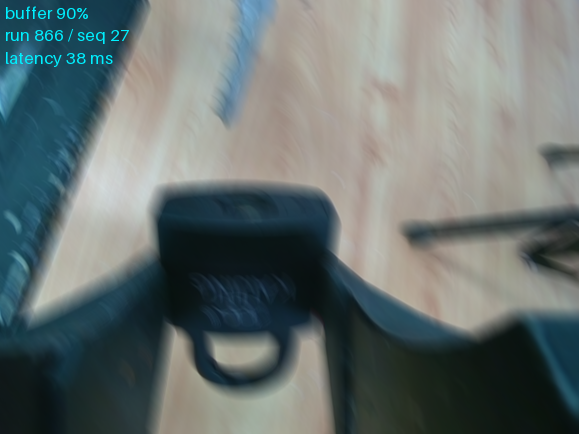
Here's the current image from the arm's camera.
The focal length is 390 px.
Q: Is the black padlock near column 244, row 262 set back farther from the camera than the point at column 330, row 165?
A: no
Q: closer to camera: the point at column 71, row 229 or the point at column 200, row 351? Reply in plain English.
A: The point at column 200, row 351 sits closer.
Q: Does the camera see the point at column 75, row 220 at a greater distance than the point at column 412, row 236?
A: no
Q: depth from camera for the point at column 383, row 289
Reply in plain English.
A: Estimated at 396 mm.
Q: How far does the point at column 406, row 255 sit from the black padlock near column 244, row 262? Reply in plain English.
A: roughly 330 mm
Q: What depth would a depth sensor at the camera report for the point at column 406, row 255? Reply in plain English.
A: Around 416 mm.
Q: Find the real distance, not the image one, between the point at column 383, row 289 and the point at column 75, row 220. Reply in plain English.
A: About 291 mm.
